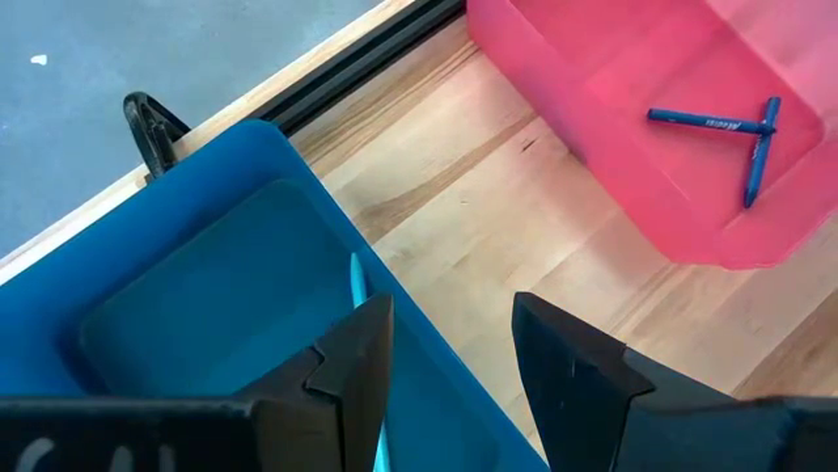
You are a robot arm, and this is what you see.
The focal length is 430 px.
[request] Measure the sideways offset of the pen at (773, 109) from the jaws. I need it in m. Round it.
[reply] 0.25 m right.
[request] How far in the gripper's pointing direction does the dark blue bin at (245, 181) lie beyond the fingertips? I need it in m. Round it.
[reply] 0.17 m.
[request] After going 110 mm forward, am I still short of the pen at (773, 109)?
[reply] Yes.
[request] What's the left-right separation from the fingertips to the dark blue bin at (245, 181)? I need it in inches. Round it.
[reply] 5 in left.
